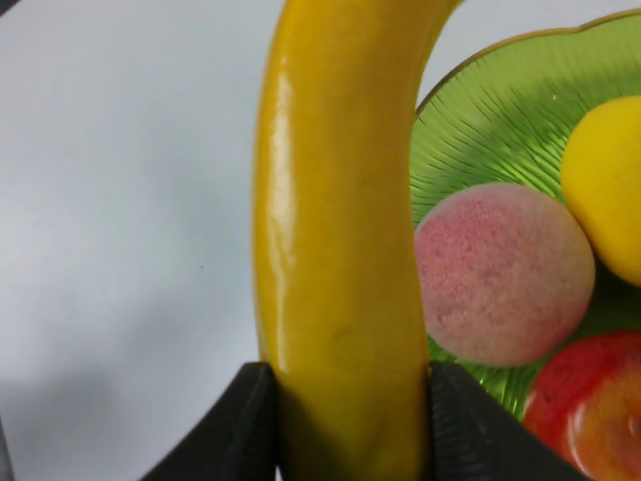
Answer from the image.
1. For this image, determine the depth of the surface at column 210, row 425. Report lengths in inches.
3.6
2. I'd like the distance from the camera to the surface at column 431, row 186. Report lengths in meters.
0.327
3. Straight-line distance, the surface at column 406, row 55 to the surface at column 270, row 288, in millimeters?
51
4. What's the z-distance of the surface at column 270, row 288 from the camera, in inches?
4.3
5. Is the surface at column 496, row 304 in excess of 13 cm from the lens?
Yes
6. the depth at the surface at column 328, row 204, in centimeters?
10.7
